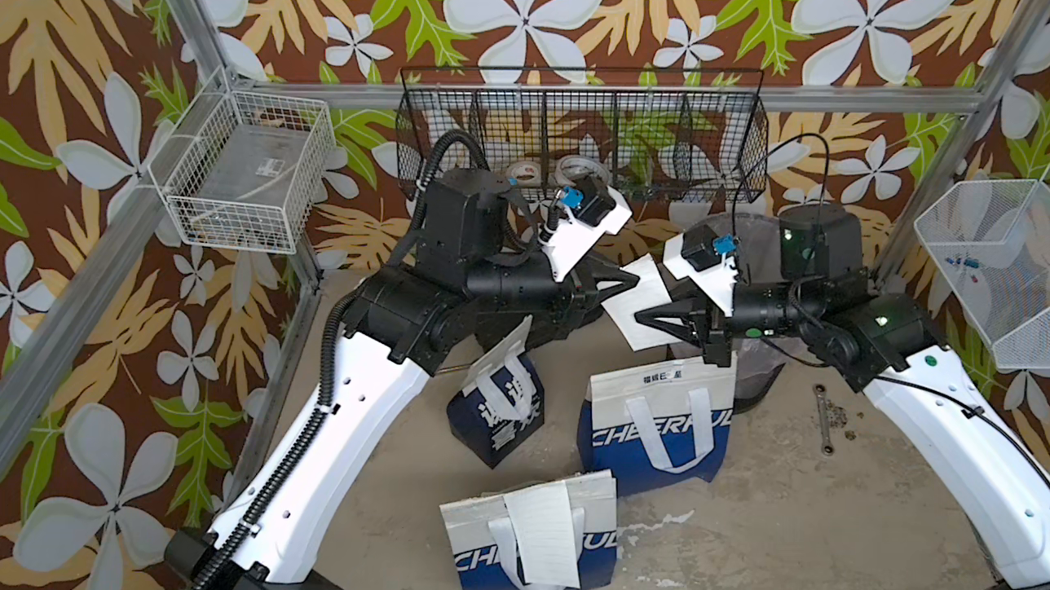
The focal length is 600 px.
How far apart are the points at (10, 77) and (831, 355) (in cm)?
82.2
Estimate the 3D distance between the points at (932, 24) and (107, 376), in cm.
121.9
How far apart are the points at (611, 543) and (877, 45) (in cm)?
83.2
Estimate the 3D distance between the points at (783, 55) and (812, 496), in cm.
68.6
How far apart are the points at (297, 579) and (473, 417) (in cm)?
43.8
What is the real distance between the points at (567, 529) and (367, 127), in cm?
73.8
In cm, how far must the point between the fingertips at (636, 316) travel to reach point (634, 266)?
7.5
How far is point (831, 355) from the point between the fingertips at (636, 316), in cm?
21.0
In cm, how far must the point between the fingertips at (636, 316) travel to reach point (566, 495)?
21.4
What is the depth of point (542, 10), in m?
0.865
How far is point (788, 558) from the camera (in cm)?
87.1
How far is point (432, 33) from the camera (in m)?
0.889
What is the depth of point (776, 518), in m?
0.917
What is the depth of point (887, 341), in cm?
49.4
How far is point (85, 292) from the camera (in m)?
0.639
